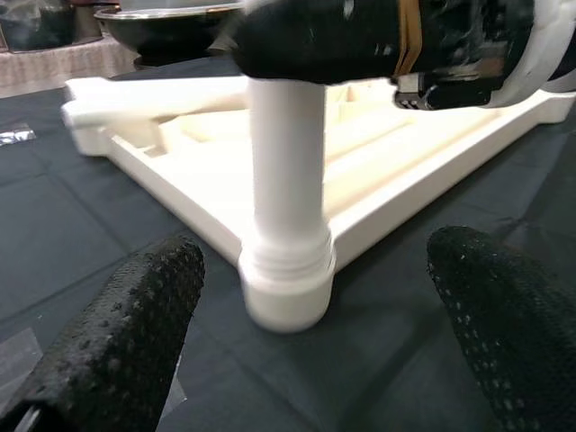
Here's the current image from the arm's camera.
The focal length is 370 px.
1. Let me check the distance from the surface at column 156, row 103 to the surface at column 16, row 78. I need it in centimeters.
76.5 cm
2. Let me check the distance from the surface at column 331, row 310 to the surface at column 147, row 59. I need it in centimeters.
84.7 cm
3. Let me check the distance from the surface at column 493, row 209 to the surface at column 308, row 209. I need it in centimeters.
18.1 cm
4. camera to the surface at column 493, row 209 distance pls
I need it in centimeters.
26.3 cm
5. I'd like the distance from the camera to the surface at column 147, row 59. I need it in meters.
0.832 m
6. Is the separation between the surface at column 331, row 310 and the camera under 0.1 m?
nope
